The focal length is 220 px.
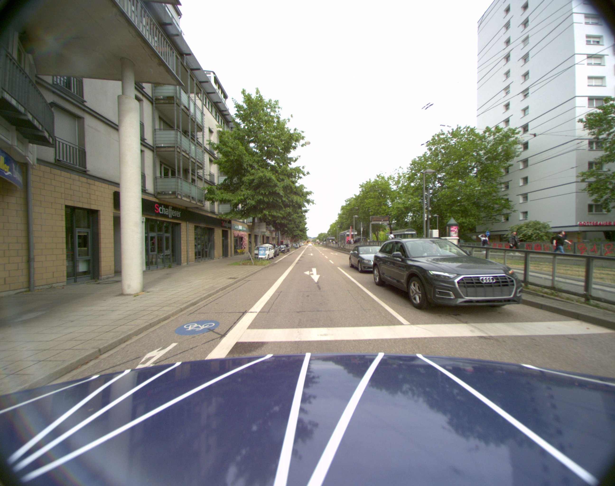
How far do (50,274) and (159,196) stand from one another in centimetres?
637

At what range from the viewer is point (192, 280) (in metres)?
9.72

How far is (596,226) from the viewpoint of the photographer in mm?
26347

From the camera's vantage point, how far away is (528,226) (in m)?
28.0

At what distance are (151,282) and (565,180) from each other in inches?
1854

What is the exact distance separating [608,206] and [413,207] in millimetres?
21335

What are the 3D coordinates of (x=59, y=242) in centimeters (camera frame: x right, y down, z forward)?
(-890, -11, 772)

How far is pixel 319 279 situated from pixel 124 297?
7.37 metres

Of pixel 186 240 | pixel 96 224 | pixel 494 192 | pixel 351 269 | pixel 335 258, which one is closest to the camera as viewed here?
pixel 96 224

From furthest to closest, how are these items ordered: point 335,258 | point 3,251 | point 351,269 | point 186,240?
point 335,258
point 186,240
point 351,269
point 3,251

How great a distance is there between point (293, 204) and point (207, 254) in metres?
9.94

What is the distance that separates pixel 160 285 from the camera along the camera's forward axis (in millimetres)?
8704

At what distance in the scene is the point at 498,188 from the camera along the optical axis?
37757 mm

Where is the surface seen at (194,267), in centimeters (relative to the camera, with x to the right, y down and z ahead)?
(-783, 151, 1481)

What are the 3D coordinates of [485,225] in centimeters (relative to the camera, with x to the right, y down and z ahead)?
(2943, -335, 3592)

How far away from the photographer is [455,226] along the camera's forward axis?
32794 mm

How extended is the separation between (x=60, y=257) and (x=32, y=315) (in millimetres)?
3672

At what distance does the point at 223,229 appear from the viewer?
22.1 metres

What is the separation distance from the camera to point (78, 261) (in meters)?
8.70

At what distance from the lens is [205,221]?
59.5 ft

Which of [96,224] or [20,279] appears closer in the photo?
[20,279]

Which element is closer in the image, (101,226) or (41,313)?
(41,313)

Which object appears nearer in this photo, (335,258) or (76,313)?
(76,313)
